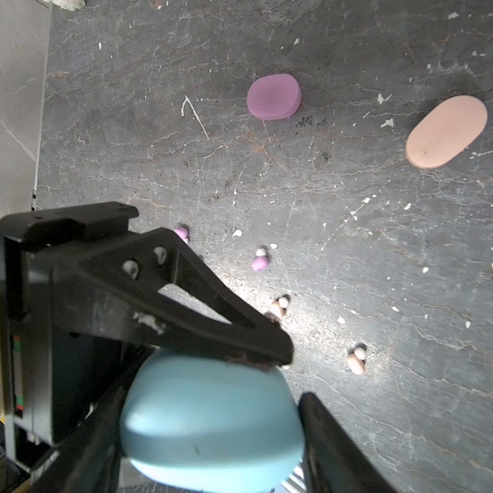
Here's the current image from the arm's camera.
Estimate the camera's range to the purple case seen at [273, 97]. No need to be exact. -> approximately 31cm
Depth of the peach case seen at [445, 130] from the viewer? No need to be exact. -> approximately 24cm
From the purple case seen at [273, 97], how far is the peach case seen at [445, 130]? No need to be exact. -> approximately 16cm
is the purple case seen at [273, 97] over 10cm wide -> no
